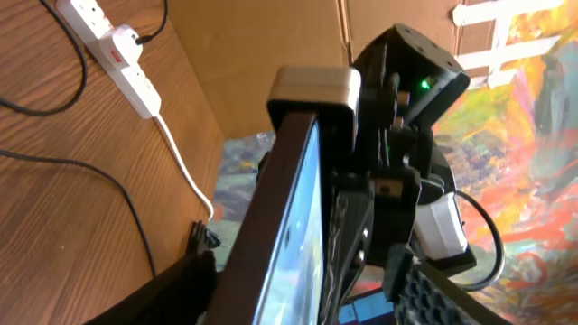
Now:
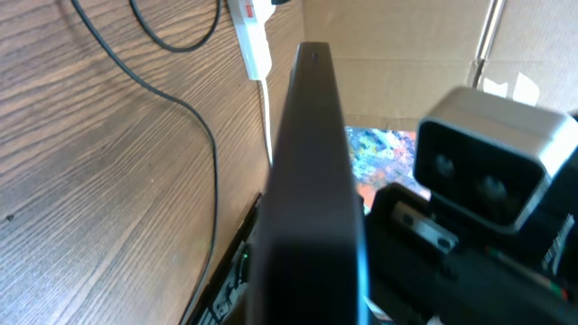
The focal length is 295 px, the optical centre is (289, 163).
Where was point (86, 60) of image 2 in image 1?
out of view
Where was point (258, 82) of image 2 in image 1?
[154, 119]
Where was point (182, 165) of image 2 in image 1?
[95, 222]
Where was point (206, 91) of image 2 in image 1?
[97, 143]
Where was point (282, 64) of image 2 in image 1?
[175, 94]
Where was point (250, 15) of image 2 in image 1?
[118, 60]
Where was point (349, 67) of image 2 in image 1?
[241, 80]
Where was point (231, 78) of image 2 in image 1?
[122, 124]
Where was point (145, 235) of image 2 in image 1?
[74, 303]
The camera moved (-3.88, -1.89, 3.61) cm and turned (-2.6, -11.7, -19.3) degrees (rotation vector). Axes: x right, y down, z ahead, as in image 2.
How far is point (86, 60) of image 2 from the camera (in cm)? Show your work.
Same point in image 1: out of view, so can't triangulate
Estimated depth ≈ 24.7 cm
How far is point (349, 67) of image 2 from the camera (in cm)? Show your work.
Same point in image 1: (241, 80)
Lens distortion: small
Without the rotation = (241, 80) rotated by (2.6, 11.7, 19.3) degrees = (333, 65)
Shift in x = 333 − 349 = -16 px
Pixels from centre = 333 − 289 = 44 px
Depth = (focal length × move right − pixels from centre × move ahead) / shift = (295 × (-3.88) − 44 × 3.61) / (-16) = (-1144.6 − 158.84) / (-16) = -1303.44 / (-16) = 81.5 cm
